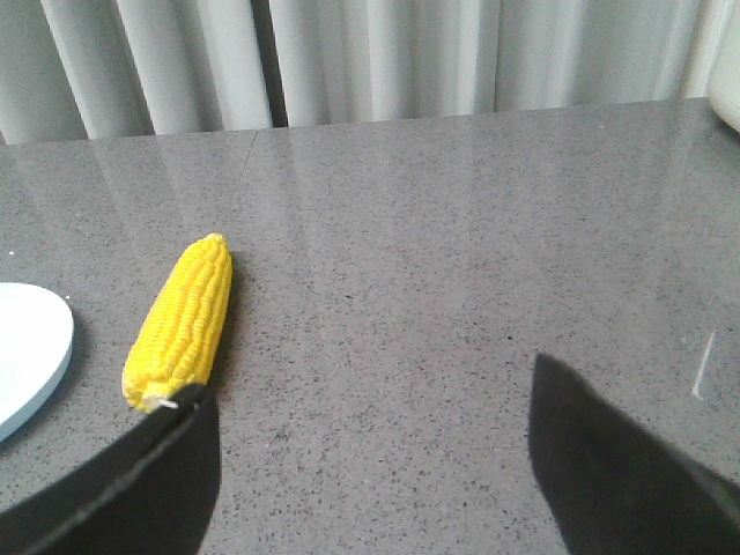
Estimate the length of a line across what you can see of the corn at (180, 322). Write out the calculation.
Real size ≈ 4.8 cm
Opposite edges: (151, 308), (217, 340)
Apparent size = sqrt((217 - 151)^2 + (340 - 308)^2) = 73 px
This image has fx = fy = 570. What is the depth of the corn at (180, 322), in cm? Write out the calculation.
Distance from the camera = focal length * real size / apparent size = 570 * 4.8 / 73 = 37.5 cm
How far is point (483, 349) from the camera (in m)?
0.391
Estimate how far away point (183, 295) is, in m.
0.385
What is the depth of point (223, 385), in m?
0.379
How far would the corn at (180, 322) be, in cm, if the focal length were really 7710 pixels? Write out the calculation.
Distance from the camera = focal length * real size / apparent size = 7710 * 4.8 / 73 = 507.0 cm
